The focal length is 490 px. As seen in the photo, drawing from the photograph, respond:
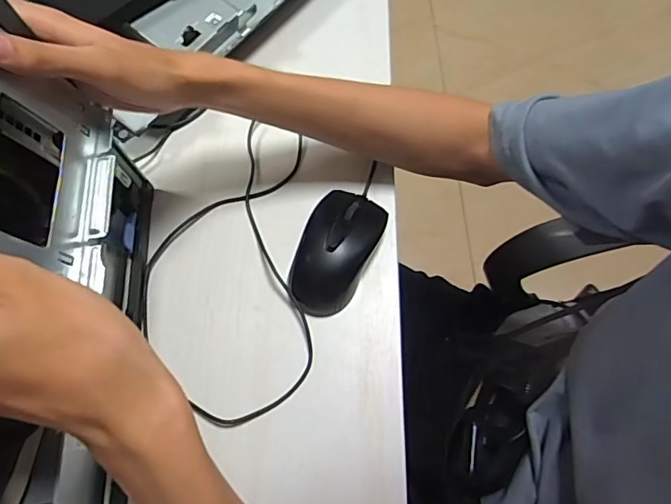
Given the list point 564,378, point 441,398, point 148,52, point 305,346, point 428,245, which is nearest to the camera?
point 148,52

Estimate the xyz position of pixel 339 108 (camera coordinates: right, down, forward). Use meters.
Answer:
(0.003, -0.108, 0.370)

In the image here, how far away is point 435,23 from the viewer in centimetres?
143.9

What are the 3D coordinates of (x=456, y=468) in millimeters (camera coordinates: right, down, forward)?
(116, 207, 468)

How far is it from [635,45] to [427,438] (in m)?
1.378

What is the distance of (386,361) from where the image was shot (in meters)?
0.388

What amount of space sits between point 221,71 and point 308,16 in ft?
0.656

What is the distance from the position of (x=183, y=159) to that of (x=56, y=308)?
0.904 feet

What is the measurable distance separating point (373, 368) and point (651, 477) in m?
0.196

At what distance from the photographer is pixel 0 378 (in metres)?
0.178

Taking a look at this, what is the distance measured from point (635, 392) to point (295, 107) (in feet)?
1.052

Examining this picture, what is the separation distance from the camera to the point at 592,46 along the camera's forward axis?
1.386 metres

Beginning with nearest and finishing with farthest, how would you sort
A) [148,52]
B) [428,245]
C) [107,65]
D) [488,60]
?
1. [107,65]
2. [148,52]
3. [428,245]
4. [488,60]

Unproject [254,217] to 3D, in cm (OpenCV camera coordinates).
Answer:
(-7.0, -3.0, 42.6)

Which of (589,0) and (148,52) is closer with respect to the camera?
(148,52)

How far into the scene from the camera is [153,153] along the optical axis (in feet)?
1.464

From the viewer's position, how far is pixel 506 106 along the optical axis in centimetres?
37.8

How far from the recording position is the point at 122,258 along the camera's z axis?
39.0 centimetres

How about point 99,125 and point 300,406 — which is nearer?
point 99,125

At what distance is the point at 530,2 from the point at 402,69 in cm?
41.3

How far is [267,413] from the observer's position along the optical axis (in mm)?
365

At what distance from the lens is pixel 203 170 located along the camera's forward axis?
1.453ft
